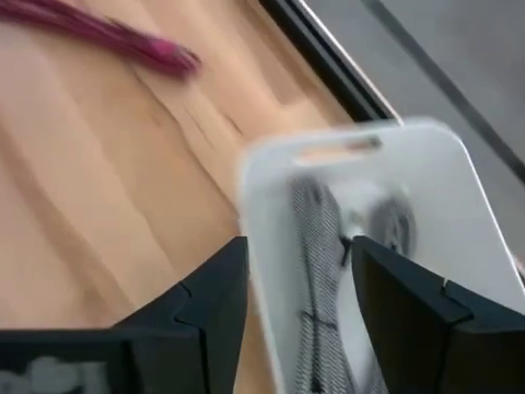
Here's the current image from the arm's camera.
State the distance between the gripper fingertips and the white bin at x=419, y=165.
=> 6 inches
